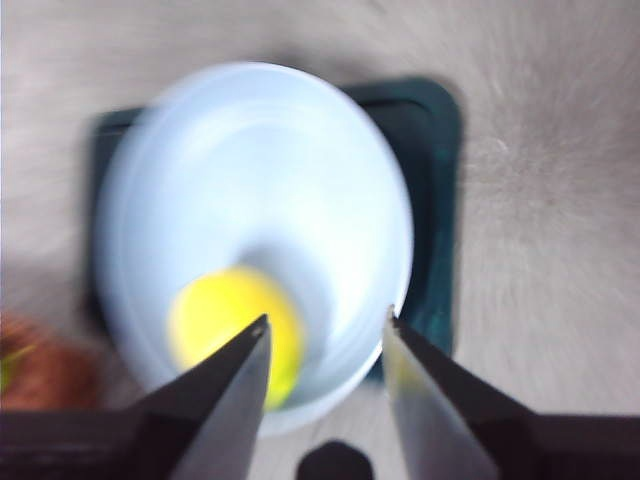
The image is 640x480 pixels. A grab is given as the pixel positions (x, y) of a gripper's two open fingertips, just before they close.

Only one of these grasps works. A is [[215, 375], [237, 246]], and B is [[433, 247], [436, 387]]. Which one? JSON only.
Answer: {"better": "A", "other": "finger_hits_object"}

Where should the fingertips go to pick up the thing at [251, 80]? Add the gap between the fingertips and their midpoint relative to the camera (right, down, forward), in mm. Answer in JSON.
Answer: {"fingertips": [[237, 370], [238, 247]], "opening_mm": 68, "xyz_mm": [-49, 38, 247]}

